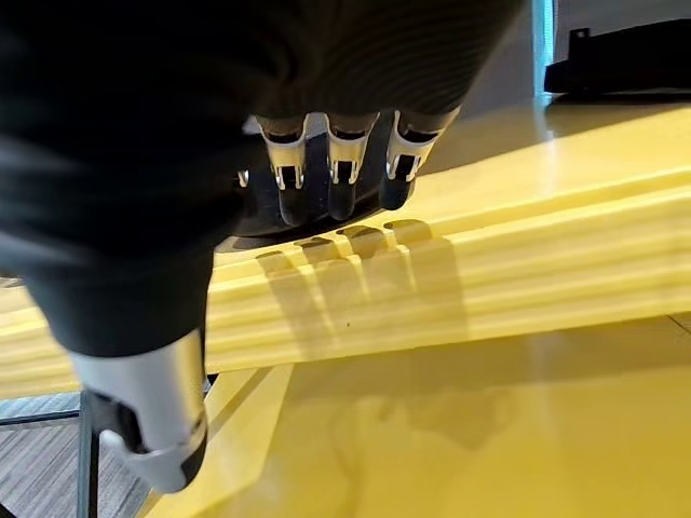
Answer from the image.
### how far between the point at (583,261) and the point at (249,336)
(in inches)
About 5.3in, straight-line.

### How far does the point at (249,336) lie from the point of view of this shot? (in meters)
0.159m, roughly.

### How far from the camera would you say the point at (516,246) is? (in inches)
4.7in, roughly.

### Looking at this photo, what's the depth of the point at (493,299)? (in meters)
The point at (493,299) sits about 0.129m away.

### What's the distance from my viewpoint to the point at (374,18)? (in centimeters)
Approximately 5.7cm.

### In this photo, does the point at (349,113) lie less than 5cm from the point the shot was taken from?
No

